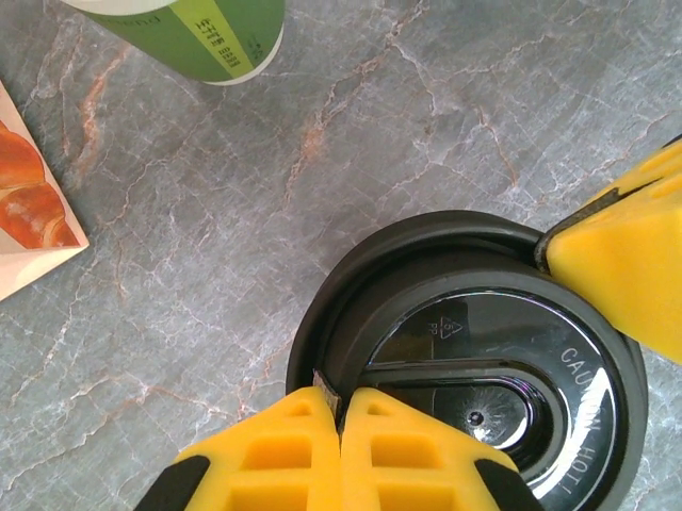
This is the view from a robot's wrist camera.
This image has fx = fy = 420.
The spot at pixel 418,428 and the black lid at pixel 469,363 differ in depth, and the closer of them is the spot at pixel 418,428.
The spot at pixel 594,182 lies at roughly 20.4 centimeters from the camera.
The camera sees the spot at pixel 409,179 at a depth of 20.8 centimeters.
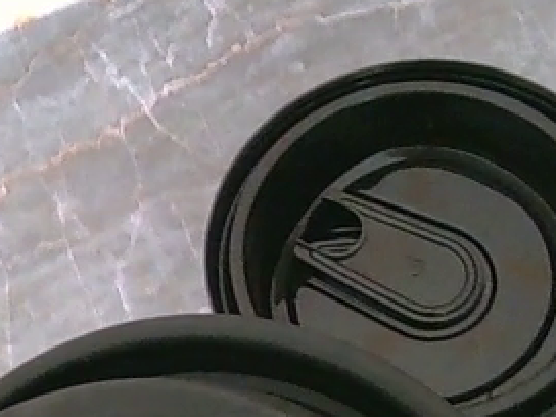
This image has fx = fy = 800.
The spot at pixel 242,360 and the spot at pixel 64,41 differ in depth, and the closer of them is the spot at pixel 242,360.
The spot at pixel 362,383 lies at roughly 7.8 centimeters from the camera.
The camera sees the spot at pixel 534,391 at a depth of 15.9 centimeters.
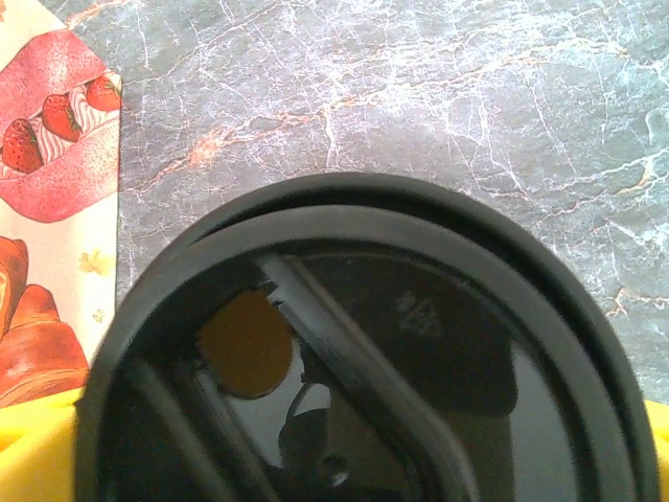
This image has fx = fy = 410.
The spot at pixel 500,138 and the spot at pixel 193,50 differ in depth, and the closer of them is the spot at pixel 500,138.
The spot at pixel 601,288 lies at roughly 16.3 centimeters from the camera.
The camera sees the spot at pixel 108,42 at a depth of 21.7 centimeters.
